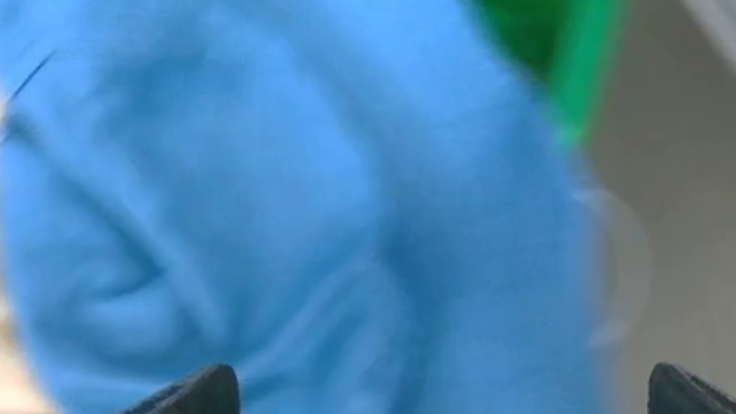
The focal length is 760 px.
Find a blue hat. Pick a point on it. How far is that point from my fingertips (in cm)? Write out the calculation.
Where the fingertips would meet: at (441, 382), depth ≈ 14.9 cm
Blue hat: at (288, 195), depth ≈ 19.9 cm
Ahead = object depth - fingertip depth = 19.9 - 14.9 = 5.0 cm
Right of the fingertips ≈ -4.2 cm
Down from the fingertips ≈ -4.2 cm
Distance = √(ahead² + right² + down²) = √(5.0² + (-4.2)² + (-4.2)²) = 7.8 cm
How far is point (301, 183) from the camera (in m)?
0.200
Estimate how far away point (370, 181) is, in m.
0.202
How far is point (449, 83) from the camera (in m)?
0.216
